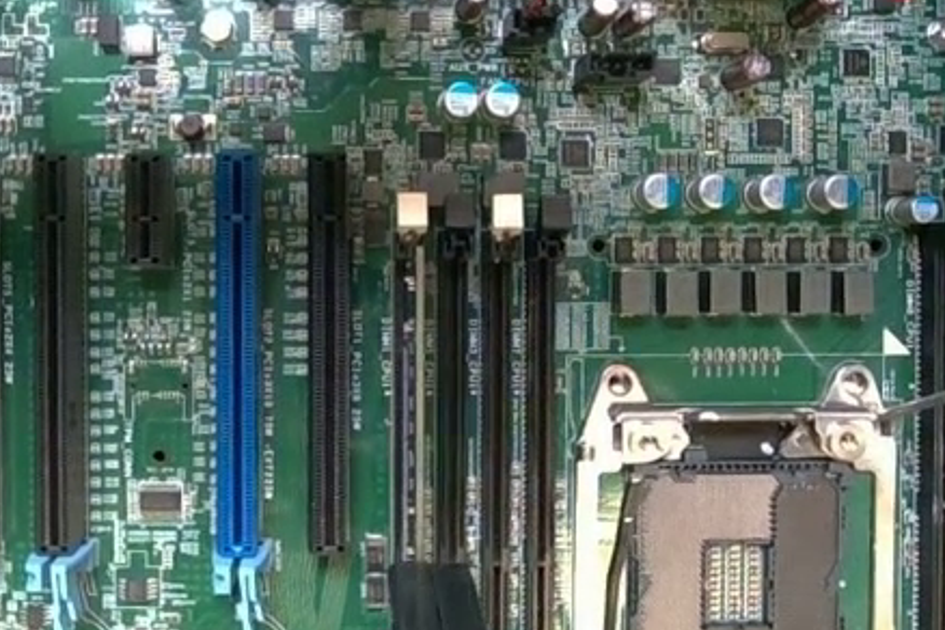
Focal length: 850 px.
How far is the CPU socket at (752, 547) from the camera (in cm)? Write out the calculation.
Physical size: about 7.7 cm
Edge pixels: (575, 545), (894, 550)
Apparent size = sqrt((894 - 575)^2 + (550 - 545)^2) = 319 px
Depth = focal length * physical size / apparent size = 850 * 7.7 / 319 = 20.5 cm
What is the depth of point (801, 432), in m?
0.20
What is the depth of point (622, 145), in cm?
19.9
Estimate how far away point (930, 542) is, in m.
0.20
